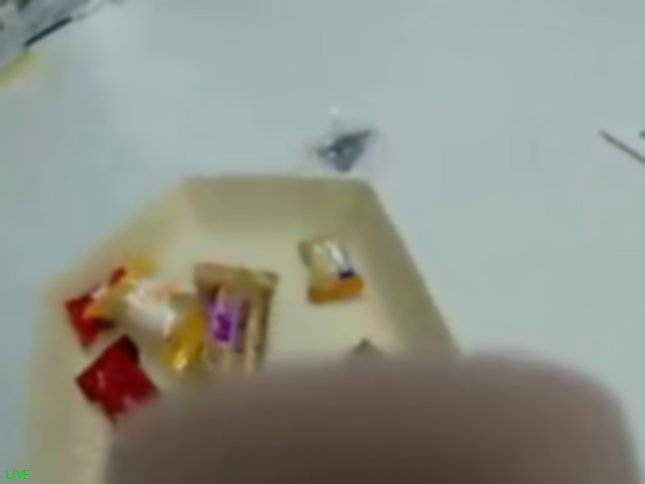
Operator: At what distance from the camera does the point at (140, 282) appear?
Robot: 9.1 inches
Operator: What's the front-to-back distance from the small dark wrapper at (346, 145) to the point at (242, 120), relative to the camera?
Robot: 2.7 inches
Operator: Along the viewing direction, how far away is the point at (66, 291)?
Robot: 9.4 inches
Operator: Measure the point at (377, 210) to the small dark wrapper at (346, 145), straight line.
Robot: 3.6 inches
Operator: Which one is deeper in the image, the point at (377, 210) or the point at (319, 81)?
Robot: the point at (319, 81)
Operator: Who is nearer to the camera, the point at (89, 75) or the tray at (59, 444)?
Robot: the tray at (59, 444)
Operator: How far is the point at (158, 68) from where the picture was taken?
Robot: 19.7 inches
